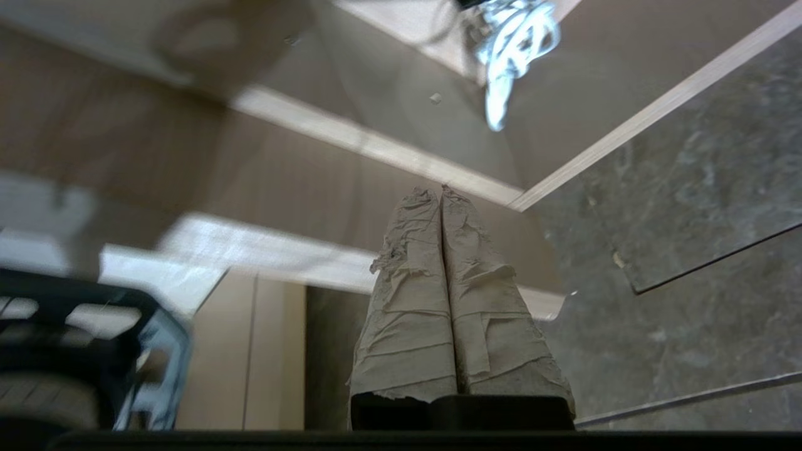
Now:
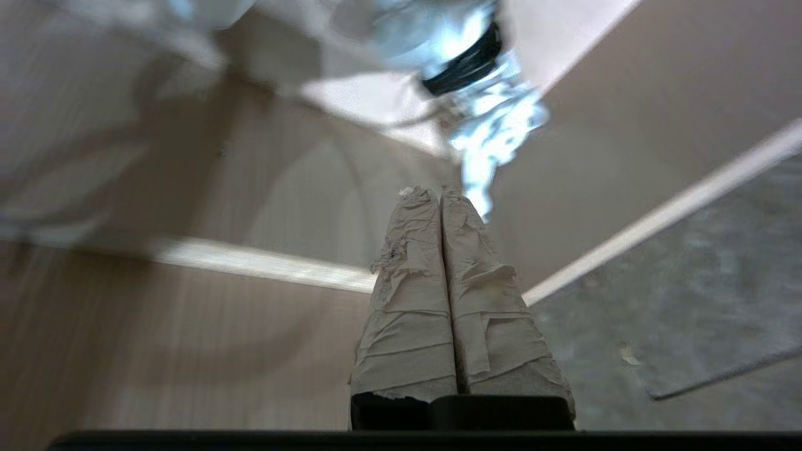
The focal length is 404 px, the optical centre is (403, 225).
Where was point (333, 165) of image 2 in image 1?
[377, 66]
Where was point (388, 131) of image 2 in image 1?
[423, 48]
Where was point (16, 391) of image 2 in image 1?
[166, 177]
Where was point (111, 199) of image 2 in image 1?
[218, 60]
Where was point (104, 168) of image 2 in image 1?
[211, 38]
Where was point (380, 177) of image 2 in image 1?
[415, 82]
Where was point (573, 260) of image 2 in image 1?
[574, 157]
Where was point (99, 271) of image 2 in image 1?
[209, 113]
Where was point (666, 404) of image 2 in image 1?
[646, 295]
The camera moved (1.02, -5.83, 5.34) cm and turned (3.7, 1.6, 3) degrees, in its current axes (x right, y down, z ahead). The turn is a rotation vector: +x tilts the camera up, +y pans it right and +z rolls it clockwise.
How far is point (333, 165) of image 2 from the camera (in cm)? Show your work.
Match in image 1: (377, 66)
Lens distortion: small
With the camera's turn undone = (377, 66) rotated by (-3.7, -1.6, -3) degrees = (359, 97)
Parallax in y = 97 - 165 = -68 px
Pixels from centre = 97 - 225 = -128 px
Depth = (focal length * move down - pixels from centre * move ahead) / parallax = (404 * (-5.83) - (-128) * 5.34) / (-68) = (-2355.32 - (-683.52)) / (-68) = -1671.8 / (-68) = 24.6 cm
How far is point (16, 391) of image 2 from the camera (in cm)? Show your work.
Match in image 1: (166, 177)
Lens distortion: small
With the camera's turn undone = (166, 177) rotated by (-3.7, -1.6, -3) degrees = (150, 216)
Parallax in y = 216 - 391 = -175 px
Pixels from centre = 216 - 225 = -9 px
Depth = (focal length * move down - pixels from centre * move ahead) / parallax = (404 * (-5.83) - (-9) * 5.34) / (-175) = (-2355.32 - (-48.06)) / (-175) = -2307.26 / (-175) = 13.2 cm
